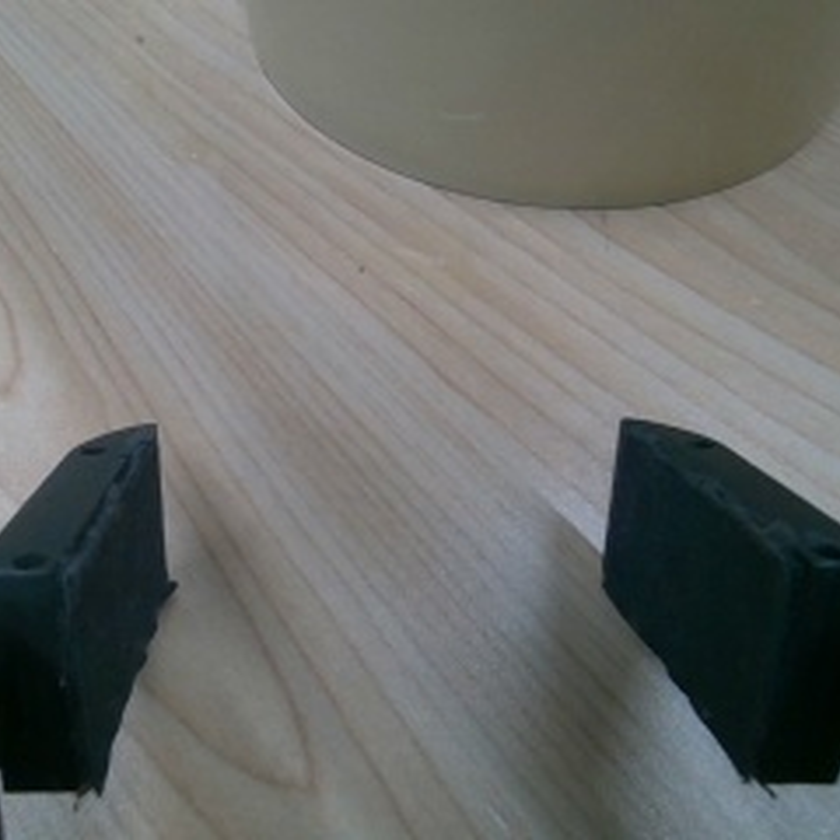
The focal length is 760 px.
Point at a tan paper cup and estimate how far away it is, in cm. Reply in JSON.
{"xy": [561, 103], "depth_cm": 12.6}
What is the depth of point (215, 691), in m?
0.099
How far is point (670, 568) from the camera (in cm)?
7.8
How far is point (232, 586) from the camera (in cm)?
10.6
